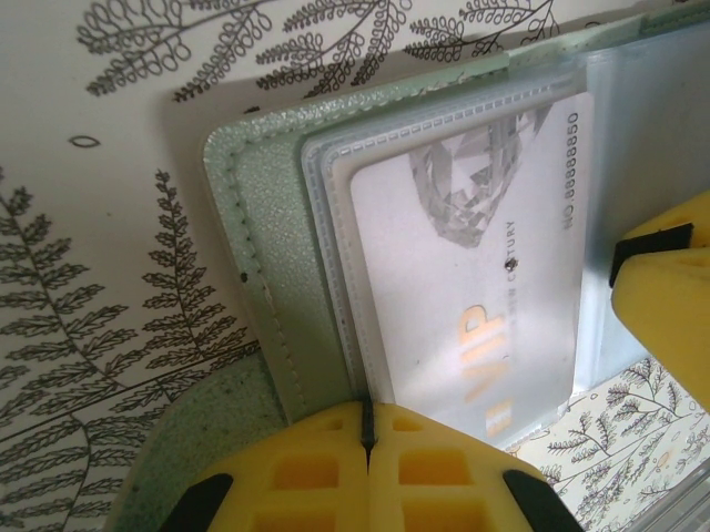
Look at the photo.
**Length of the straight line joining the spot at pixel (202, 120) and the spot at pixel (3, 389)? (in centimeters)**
Somewhere around 4.9 cm.

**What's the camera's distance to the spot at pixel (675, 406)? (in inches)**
Close to 7.7 in.

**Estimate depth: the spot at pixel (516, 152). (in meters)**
It's about 0.082 m away.

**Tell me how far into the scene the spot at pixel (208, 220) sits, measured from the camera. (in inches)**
Somewhere near 2.7 in.

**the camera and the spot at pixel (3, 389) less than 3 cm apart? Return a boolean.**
false

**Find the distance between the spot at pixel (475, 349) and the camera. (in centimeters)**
It's about 9.7 cm away.

